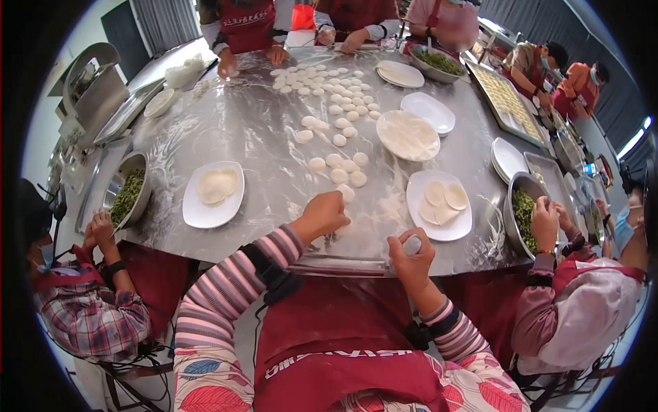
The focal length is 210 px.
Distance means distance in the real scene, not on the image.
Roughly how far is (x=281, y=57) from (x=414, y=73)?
56.3 centimetres

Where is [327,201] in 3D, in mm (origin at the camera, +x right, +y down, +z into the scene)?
(-23, -11, 384)

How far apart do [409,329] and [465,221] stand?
0.959 feet

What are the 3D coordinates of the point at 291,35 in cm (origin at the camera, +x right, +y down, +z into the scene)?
(-80.1, -281.9, 253.7)

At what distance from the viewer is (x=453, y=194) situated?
485 millimetres

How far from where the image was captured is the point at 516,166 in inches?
22.06

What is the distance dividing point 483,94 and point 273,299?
1149 millimetres

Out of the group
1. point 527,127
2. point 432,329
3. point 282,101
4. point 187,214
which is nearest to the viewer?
point 432,329

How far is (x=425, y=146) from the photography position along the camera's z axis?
509mm

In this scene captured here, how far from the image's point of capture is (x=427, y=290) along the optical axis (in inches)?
13.00

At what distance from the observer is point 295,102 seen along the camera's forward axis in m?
0.605

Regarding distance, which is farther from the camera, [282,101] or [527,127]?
[527,127]

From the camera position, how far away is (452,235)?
1.468 ft

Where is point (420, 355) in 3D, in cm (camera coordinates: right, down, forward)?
(12.9, 23.8, 25.9)

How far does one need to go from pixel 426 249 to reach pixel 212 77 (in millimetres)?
1057

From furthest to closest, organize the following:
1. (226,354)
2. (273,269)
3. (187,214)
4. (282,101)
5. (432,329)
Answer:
(282,101), (187,214), (432,329), (273,269), (226,354)

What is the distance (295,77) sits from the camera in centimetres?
66.4

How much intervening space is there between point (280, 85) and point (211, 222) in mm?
529

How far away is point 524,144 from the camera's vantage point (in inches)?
26.18

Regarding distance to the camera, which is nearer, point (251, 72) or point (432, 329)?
point (432, 329)

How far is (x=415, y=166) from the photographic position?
527 mm

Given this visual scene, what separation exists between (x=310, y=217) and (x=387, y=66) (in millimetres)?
717

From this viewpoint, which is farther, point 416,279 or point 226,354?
point 416,279
